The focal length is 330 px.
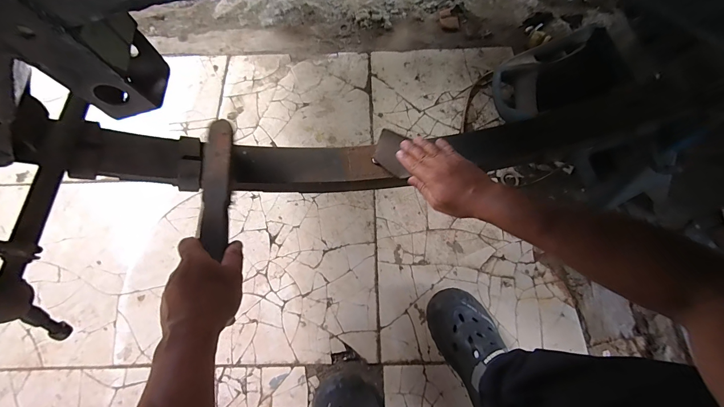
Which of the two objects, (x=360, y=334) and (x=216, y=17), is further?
(x=216, y=17)

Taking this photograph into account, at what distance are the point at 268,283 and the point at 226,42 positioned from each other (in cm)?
68.9

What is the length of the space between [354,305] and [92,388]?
515 mm

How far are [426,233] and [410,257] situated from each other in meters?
0.067

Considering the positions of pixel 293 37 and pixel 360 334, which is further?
pixel 293 37

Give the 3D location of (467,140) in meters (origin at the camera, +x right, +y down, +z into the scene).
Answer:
(0.181, -0.108, 0.563)

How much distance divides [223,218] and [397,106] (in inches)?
23.06

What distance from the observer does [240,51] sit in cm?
91.9

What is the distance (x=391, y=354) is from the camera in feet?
2.053

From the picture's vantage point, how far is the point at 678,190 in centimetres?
69.4

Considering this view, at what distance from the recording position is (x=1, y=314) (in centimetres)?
30.2

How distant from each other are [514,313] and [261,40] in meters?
0.941

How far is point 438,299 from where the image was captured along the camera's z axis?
24.07 inches

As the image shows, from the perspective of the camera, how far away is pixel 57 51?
0.243 m

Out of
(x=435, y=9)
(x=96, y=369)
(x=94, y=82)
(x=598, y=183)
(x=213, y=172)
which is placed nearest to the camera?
(x=94, y=82)

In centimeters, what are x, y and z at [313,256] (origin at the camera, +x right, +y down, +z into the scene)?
(-10.6, 11.5, 71.2)

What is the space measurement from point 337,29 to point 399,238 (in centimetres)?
63.3

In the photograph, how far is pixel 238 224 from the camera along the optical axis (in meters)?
0.739

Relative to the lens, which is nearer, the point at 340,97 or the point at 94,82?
the point at 94,82

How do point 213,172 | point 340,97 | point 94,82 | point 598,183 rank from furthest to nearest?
point 340,97 → point 598,183 → point 213,172 → point 94,82

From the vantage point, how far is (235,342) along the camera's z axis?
643 mm

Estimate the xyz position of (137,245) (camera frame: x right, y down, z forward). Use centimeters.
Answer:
(-49.5, 9.4, 72.4)

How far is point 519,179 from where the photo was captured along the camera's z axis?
77.4cm
